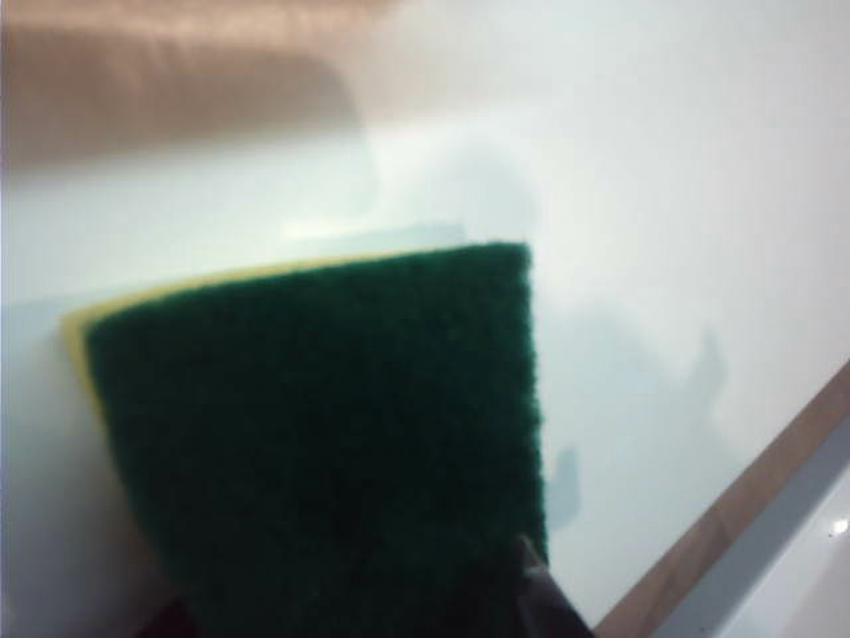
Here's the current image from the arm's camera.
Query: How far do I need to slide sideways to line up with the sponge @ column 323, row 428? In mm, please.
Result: 12 millimetres to the left, roughly.
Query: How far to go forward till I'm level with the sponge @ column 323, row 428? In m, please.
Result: Something like 0.024 metres.
